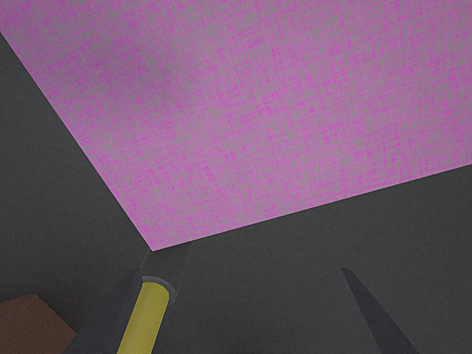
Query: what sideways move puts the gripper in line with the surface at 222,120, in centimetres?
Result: 2.2 centimetres left.
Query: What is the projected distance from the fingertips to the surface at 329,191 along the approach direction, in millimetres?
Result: About 274 millimetres.
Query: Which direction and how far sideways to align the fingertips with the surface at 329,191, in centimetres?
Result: 13.7 centimetres right.
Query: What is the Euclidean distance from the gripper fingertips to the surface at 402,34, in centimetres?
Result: About 33.6 centimetres.
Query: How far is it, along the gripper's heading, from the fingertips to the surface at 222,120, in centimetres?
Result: About 28.3 centimetres.
